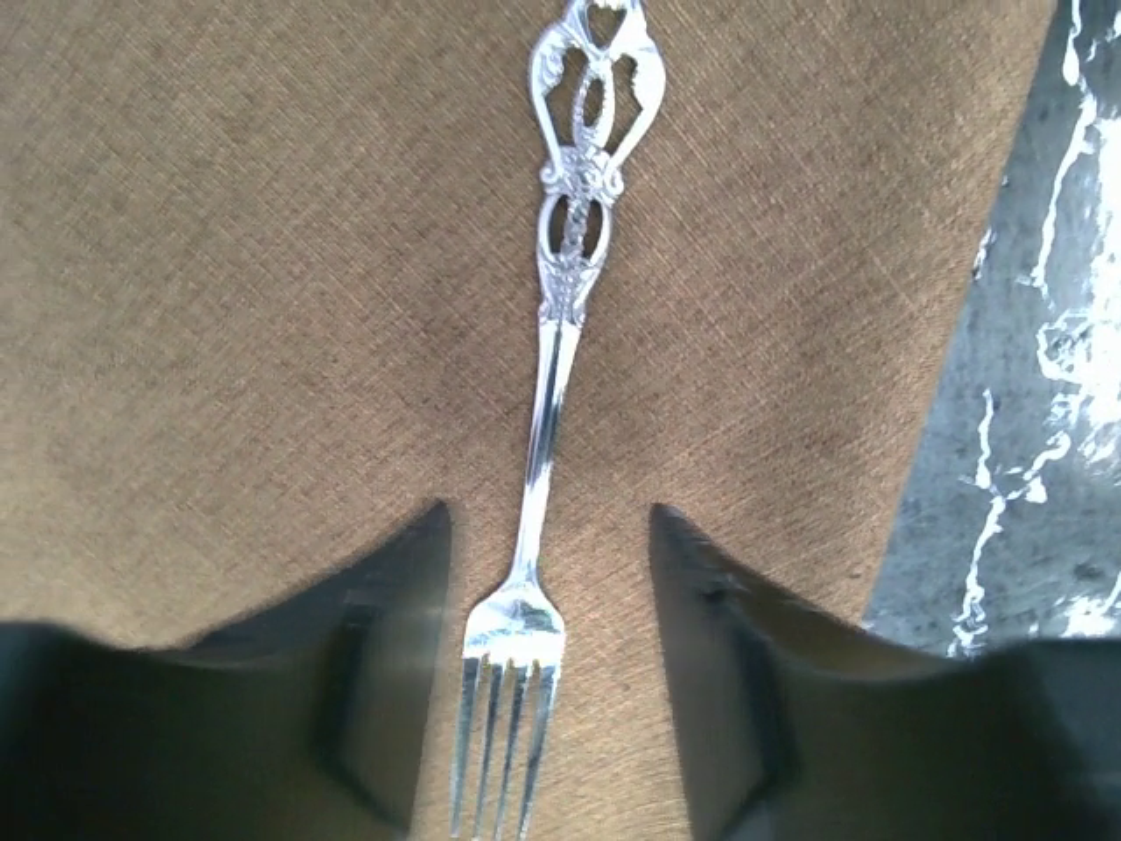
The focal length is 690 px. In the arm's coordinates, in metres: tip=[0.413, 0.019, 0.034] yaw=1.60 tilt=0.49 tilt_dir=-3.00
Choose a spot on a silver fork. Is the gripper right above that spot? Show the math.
Silver fork: at (515, 629)
Going straight down, the gripper lands at: (559, 477)
Error right in the image ≈ -0.012 m
Error up in the image ≈ -0.048 m
Image right, in the arm's axes = (cos(yaw), sin(yaw)) = (cos(1.60), sin(1.60)) = (-0.029, 1.000)
Image up, in the arm's axes = (-sin(yaw), cos(yaw)) = (-1.000, -0.029)
Move = error right × image right + error up × image up = -0.012 × (-0.029, 1.000) + (-0.048) × (-1.000, -0.029) = (0.048, -0.011) m
New position = tip + move = (0.413, 0.019) + (0.048, -0.011) = (0.461, 0.008) m
Distance to move = √(0.048² + (-0.011)²) = 0.049 m
Lined up (within 0.02 m)? 0.049 ≥ 0.02, so no
